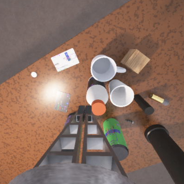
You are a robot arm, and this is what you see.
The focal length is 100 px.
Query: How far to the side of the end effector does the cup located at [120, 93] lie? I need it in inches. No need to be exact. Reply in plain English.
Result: Measured sideways from the fingers, the position of the cup located at [120, 93] is 4 in right.
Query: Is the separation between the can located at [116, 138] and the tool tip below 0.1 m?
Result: Nope
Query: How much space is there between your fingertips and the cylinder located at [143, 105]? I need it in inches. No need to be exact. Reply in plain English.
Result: Distance from the claw tips to the cylinder located at [143, 105] is estimated at 9 in.
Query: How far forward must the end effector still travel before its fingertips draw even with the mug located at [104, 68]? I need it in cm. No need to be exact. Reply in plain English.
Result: Only counting the approach direction, the mug located at [104, 68] is forward of the fingertip plane by 20 cm.
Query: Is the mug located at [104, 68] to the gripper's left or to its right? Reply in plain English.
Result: To line up with the mug located at [104, 68], the gripper must shift right.
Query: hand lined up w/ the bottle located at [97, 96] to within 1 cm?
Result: Nope
